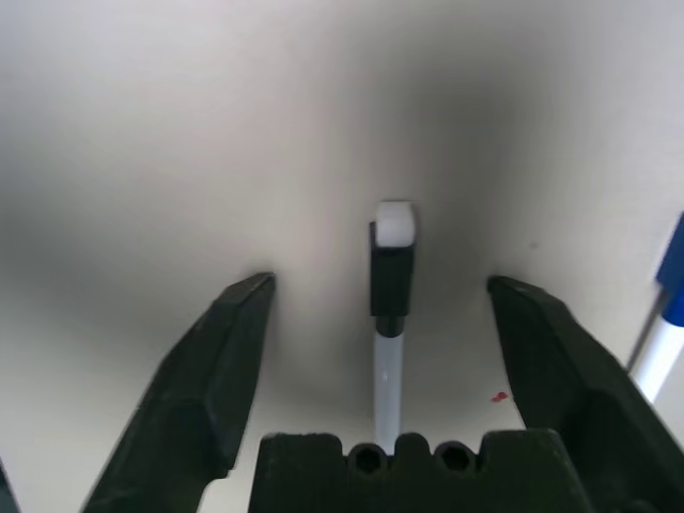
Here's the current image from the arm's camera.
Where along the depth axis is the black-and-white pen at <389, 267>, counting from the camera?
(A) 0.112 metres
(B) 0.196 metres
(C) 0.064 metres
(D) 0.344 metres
A
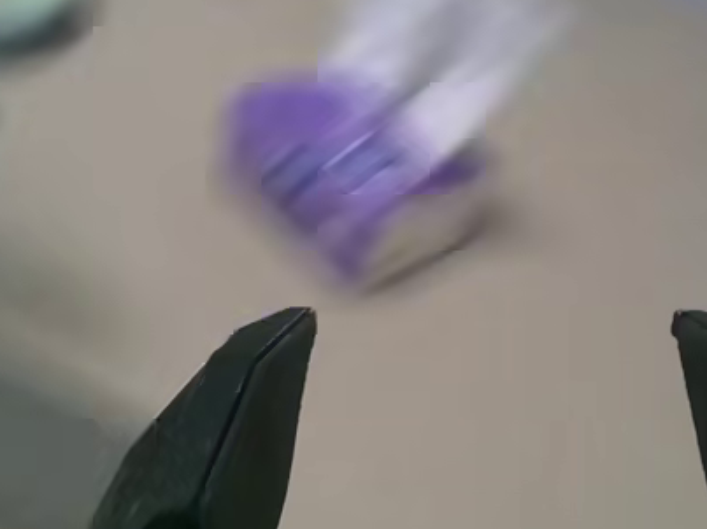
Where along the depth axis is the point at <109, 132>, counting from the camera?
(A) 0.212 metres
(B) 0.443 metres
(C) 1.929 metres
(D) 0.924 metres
B
